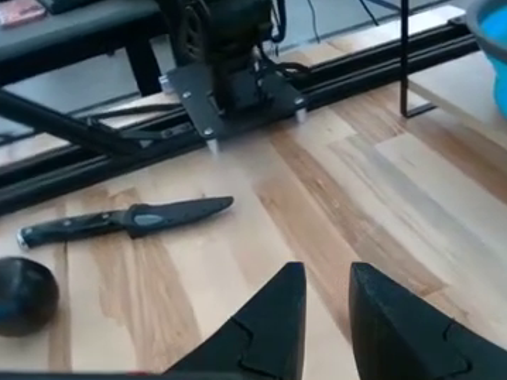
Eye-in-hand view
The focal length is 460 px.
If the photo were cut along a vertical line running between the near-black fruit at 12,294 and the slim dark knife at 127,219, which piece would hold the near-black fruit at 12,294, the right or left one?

left

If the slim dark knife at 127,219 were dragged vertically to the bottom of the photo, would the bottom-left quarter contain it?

yes

